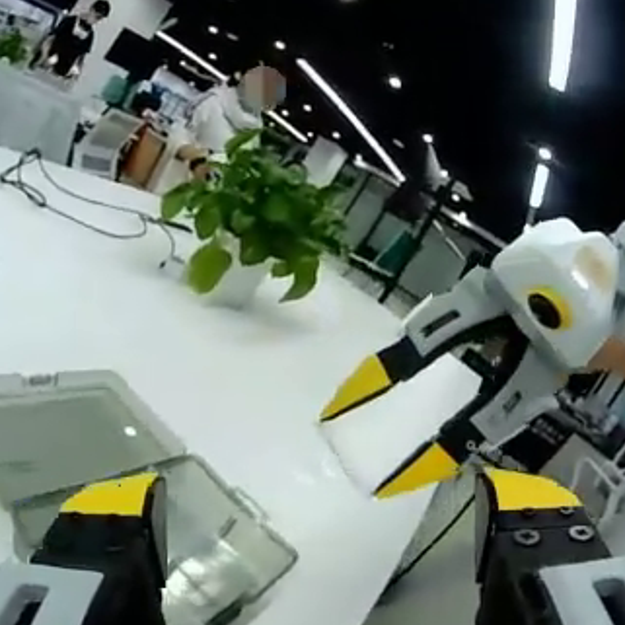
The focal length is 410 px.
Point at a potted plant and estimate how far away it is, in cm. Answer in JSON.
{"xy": [265, 222], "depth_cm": 68.6}
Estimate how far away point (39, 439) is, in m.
0.227
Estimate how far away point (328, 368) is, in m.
0.766
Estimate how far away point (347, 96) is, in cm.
488.0
